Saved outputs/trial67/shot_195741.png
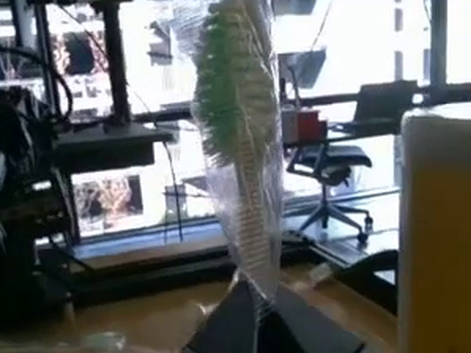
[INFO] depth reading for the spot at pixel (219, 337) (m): 0.08
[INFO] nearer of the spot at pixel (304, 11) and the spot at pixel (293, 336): spot at pixel (293, 336)
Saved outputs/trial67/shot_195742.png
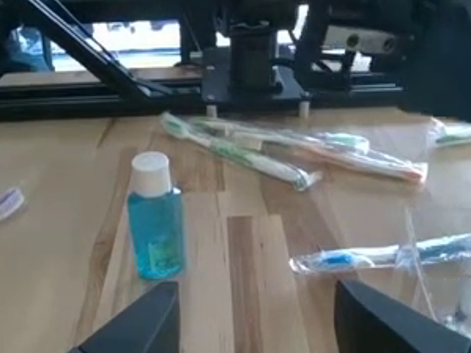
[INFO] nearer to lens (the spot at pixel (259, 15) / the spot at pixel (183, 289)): spot at pixel (183, 289)
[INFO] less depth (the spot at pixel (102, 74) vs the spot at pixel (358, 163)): spot at pixel (358, 163)
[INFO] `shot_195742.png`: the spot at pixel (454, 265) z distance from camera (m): 0.35
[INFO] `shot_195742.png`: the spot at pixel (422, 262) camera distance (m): 0.35
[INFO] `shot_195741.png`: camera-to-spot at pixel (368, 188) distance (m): 3.63
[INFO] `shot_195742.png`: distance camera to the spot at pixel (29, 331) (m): 0.30
